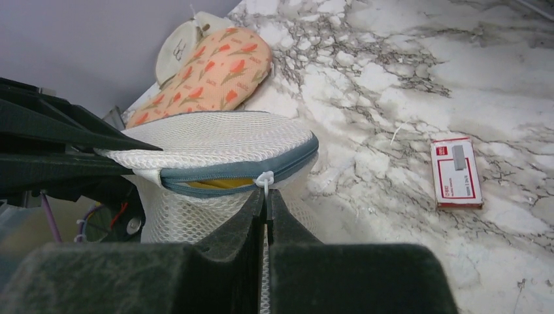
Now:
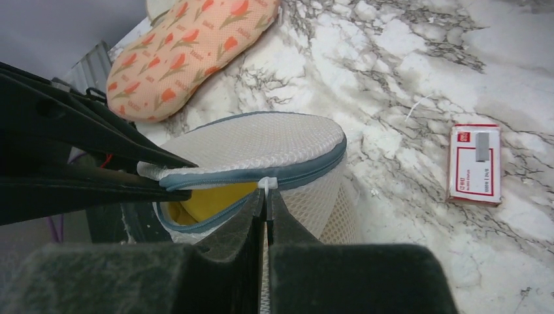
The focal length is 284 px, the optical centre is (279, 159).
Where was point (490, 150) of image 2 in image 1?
[466, 159]
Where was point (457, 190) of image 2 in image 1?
[443, 196]
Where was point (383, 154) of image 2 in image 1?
[374, 175]
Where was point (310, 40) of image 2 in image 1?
[300, 86]
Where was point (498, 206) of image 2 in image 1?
[482, 207]
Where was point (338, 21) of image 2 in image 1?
[322, 69]
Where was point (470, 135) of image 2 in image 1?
[446, 149]
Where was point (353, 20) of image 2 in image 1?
[335, 67]
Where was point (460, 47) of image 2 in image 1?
[428, 79]
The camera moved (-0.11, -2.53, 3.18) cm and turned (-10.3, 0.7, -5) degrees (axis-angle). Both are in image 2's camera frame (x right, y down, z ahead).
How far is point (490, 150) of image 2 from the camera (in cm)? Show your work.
Same point in image 1: (466, 159)
Lens distortion: small
Corrected for the turn = (466, 159) rotated by (10.3, -0.7, 5) degrees = (465, 124)
Parallax in y = 124 − 150 = -26 px
Pixels from centre = 124 − 159 = -35 px
Depth = (focal length × move down − pixels from centre × move ahead) / parallax = (284 × (-2.53) − (-35) × 3.18) / (-26) = (-718.52 − (-111.3)) / (-26) = -607.22 / (-26) = 23.4 cm
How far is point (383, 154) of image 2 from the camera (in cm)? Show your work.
Same point in image 1: (374, 175)
Lens distortion: small
Corrected for the turn = (374, 175) rotated by (10.3, -0.7, 5) degrees = (371, 132)
Parallax in y = 132 − 154 = -22 px
Pixels from centre = 132 − 159 = -27 px
Depth = (focal length × move down − pixels from centre × move ahead) / parallax = (284 × (-2.53) − (-27) × 3.18) / (-22) = (-718.52 − (-85.86)) / (-22) = -632.66 / (-22) = 28.8 cm
